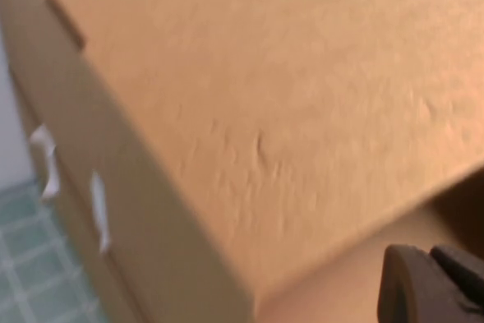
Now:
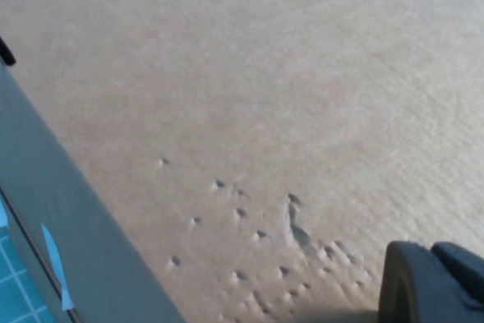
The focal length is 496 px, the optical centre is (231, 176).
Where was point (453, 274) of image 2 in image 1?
on the gripper
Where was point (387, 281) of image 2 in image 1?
on the gripper
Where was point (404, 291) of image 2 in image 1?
on the gripper
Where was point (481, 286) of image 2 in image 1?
on the gripper
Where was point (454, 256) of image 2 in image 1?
on the gripper
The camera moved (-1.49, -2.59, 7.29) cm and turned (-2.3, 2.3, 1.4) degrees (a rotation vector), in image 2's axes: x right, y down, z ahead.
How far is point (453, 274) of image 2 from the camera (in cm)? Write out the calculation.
Same point in image 1: it moves with the camera, so can't triangulate
Depth ~ 10.0 cm
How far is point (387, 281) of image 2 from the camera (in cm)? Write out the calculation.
Same point in image 1: it moves with the camera, so can't triangulate
Depth ~ 11.3 cm
